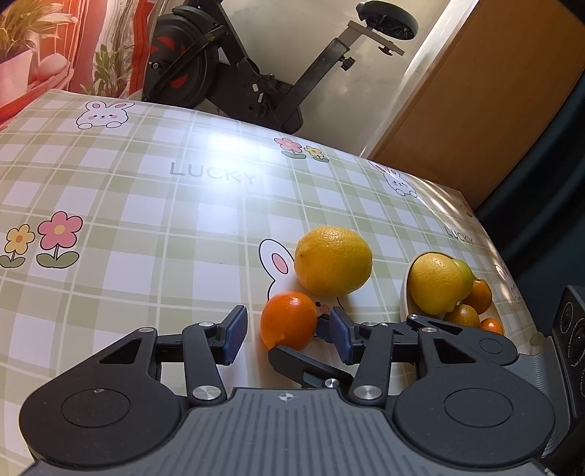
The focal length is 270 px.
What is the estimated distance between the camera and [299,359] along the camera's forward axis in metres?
0.13

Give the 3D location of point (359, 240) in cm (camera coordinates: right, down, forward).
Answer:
(5.5, -0.6, 20.2)

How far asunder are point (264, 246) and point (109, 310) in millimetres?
132

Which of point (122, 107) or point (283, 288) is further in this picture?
point (122, 107)

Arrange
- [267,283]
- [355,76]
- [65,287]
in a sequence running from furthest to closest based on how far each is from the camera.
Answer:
1. [355,76]
2. [267,283]
3. [65,287]

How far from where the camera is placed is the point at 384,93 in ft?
3.46

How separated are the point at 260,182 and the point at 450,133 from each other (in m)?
0.49

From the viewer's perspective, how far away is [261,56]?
3.308 feet

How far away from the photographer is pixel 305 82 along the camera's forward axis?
802mm

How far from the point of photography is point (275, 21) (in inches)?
34.99

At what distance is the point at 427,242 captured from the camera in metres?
0.34

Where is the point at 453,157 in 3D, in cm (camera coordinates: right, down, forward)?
(39.5, -21.1, 53.3)

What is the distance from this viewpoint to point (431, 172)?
1.906ft

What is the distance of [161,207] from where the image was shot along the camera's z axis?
20.9 cm

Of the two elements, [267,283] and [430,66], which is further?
[430,66]

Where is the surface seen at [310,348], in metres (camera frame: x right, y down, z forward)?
(0.017, 0.072, 0.186)

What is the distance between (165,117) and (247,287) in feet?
0.81

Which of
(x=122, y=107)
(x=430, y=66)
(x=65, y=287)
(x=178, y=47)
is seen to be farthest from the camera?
(x=178, y=47)

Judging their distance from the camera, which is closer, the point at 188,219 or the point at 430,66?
the point at 188,219

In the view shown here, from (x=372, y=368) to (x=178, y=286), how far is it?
144 mm

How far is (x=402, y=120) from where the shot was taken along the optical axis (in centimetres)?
52.8

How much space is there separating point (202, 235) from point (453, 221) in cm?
43.2

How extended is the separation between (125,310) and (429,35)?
1.11m
